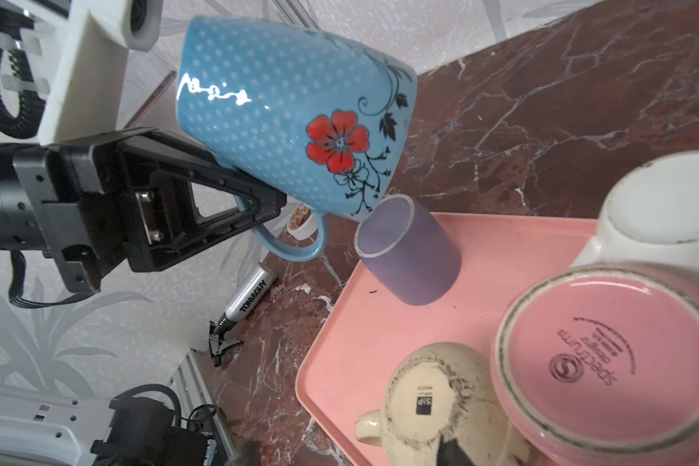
Operator: Suppose someone at the camera is told the mug is leftward of the cup. Were they told the truth?
Robot: Yes.
Operator: Suppose the cup is rotated so it points at the mug. Does it then point left or right in the camera's view?
Robot: Left.
